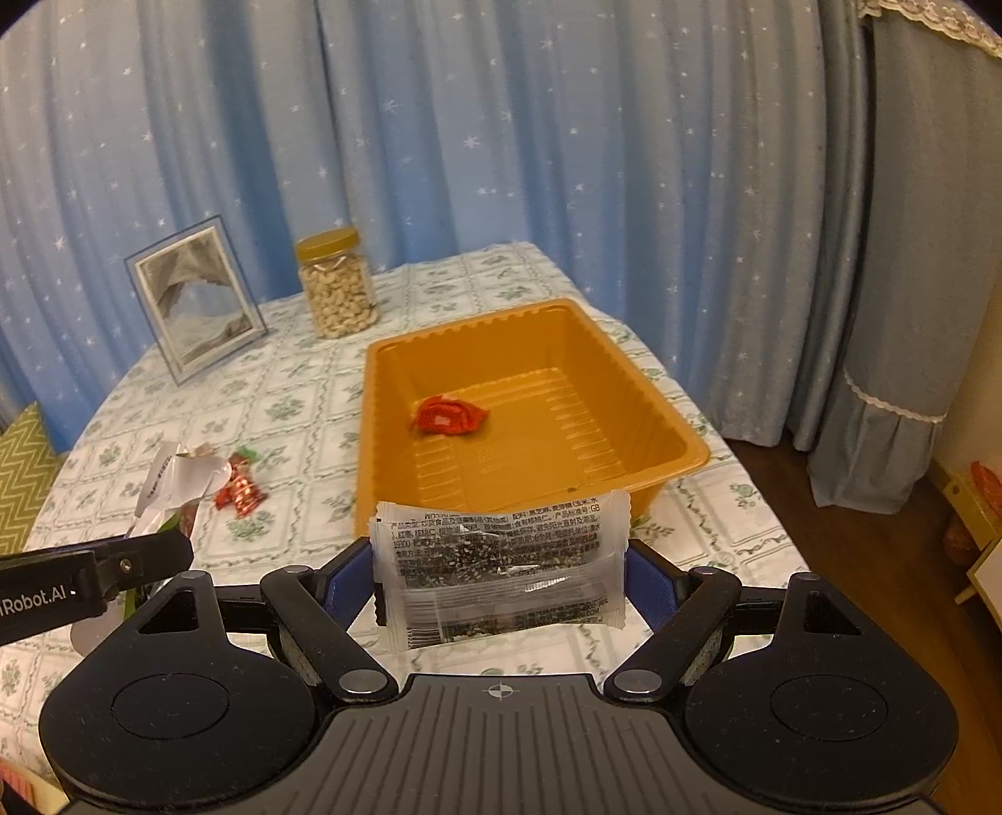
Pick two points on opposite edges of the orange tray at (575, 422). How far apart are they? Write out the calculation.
Actual span ≈ 22.3 cm
Edges: (362, 423), (669, 404)
Span in the image = √((669 − 362)² + (423 − 404)²) = 308 px
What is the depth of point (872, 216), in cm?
76.6
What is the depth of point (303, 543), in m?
0.339
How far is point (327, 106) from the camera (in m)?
0.659
